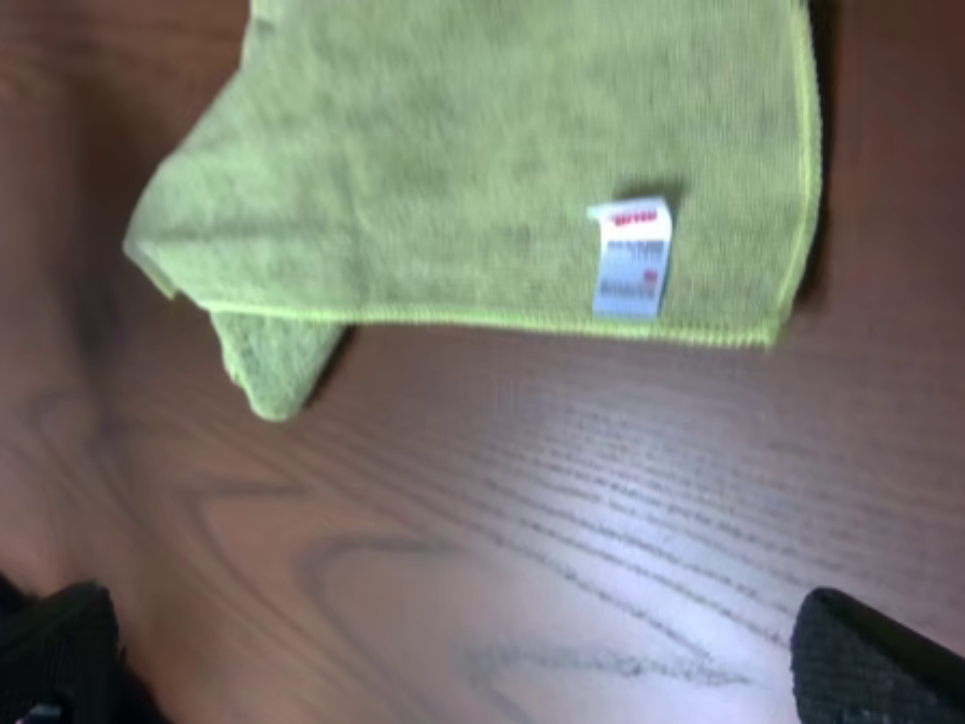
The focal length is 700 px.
How far apart are the jaw tips and the cloth at (408, 143)? (Unit: metres)
0.182
Report the horizontal and vertical correction that brings the gripper in line with the white tag at (634, 223). (Unit: metres) Use signs: + is right and up.
[0.052, 0.031]
Quick check: fingertips to the white tag at (634, 223), along the approach axis, how far? (Unit: metres)
0.126
